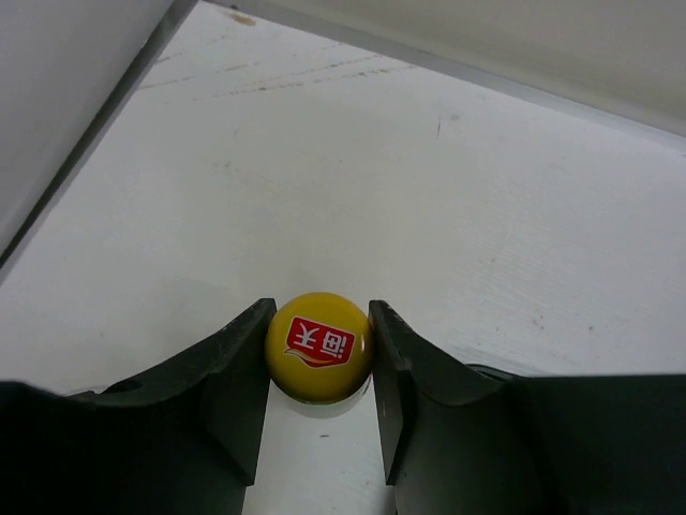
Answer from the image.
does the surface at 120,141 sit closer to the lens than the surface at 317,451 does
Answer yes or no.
no

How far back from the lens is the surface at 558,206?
approximately 36.5cm

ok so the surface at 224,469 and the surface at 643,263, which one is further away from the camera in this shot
the surface at 643,263

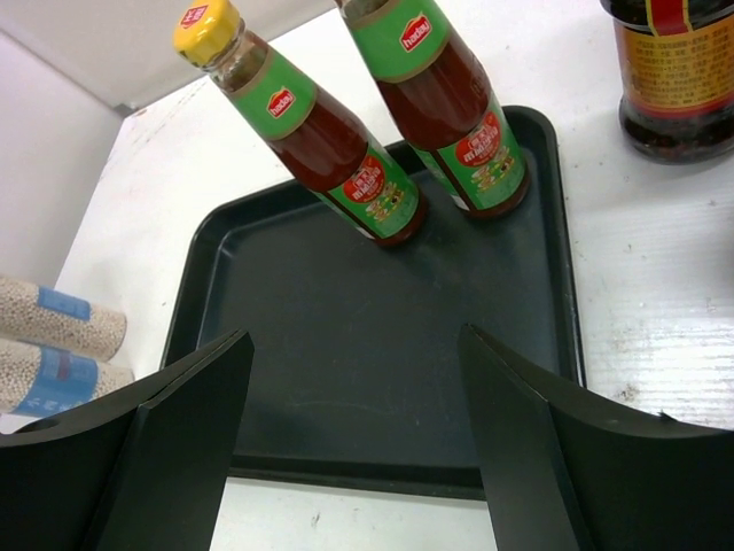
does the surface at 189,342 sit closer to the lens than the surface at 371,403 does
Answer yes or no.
no

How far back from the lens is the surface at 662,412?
approximately 21.0cm

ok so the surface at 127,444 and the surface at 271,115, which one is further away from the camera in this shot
the surface at 271,115

